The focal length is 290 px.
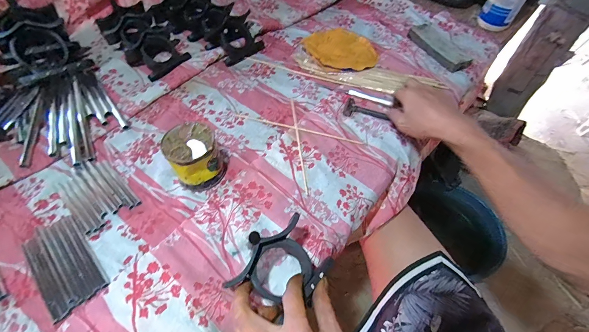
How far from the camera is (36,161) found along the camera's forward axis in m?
0.47

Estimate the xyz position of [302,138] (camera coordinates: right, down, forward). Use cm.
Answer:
(1.4, -4.6, 49.4)

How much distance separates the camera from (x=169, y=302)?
333mm

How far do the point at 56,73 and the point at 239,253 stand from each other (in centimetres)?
50.1

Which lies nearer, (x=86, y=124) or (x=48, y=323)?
(x=48, y=323)

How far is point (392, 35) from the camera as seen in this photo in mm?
689

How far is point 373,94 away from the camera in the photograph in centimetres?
55.7

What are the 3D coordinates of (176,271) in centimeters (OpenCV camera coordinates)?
(-14.4, 12.8, 35.3)

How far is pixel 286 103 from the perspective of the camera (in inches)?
21.66

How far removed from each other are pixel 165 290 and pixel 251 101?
0.35 metres

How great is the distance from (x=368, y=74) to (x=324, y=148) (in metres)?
0.21

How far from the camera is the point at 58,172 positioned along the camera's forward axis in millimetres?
459

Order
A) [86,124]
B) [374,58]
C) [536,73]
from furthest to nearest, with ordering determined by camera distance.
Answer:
[536,73], [374,58], [86,124]

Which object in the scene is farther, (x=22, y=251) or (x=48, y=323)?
(x=22, y=251)

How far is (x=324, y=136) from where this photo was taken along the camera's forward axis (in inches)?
19.67

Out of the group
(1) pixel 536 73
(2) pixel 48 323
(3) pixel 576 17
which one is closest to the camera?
(2) pixel 48 323

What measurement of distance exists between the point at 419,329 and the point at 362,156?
0.868ft

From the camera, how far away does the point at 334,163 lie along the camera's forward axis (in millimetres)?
467

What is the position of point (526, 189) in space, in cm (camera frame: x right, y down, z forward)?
(29.0, 2.9, 36.2)

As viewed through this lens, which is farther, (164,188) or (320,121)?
(320,121)

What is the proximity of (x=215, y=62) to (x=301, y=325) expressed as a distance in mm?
548

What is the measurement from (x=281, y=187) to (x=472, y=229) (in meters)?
0.90

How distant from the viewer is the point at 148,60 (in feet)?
1.92
